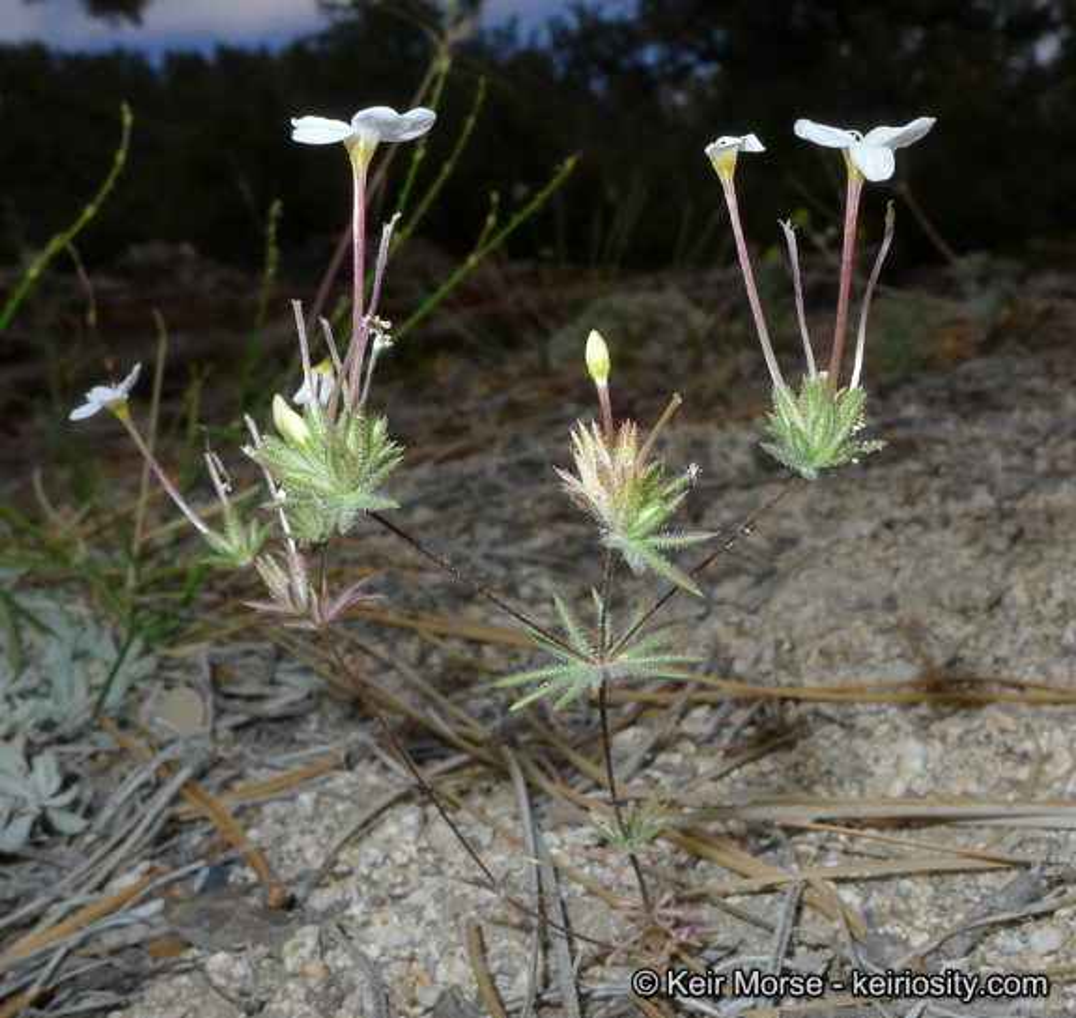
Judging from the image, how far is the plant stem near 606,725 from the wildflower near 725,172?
5.5 cm
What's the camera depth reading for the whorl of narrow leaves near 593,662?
14.1 cm
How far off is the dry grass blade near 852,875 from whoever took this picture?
17.1 cm
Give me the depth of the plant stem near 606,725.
14.8 cm
